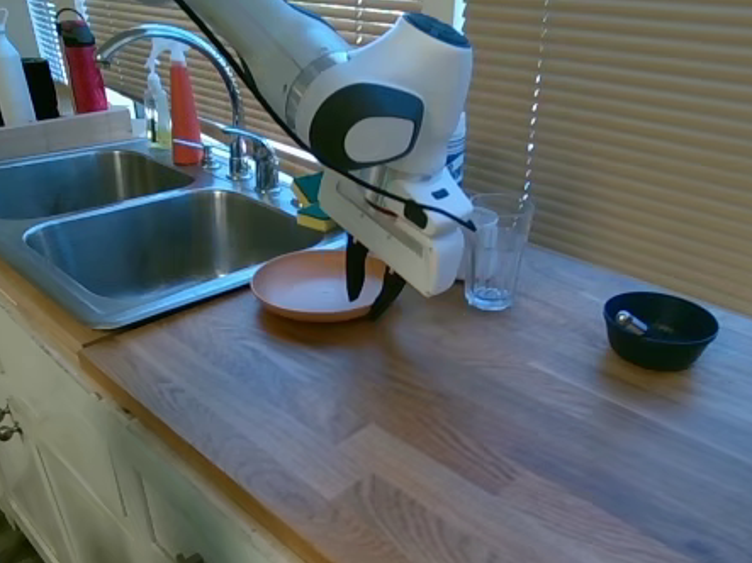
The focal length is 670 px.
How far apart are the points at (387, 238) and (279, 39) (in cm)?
22.6
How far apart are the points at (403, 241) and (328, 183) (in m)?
0.12
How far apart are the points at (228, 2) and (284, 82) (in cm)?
7.5
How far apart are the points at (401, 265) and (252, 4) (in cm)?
29.0
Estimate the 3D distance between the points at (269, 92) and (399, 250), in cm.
20.9
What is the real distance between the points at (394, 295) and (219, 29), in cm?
33.5
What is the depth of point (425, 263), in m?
0.70
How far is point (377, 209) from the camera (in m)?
0.70
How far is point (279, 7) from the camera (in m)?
0.59
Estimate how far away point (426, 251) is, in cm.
69.2
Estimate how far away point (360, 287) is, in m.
0.83
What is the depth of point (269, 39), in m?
0.60
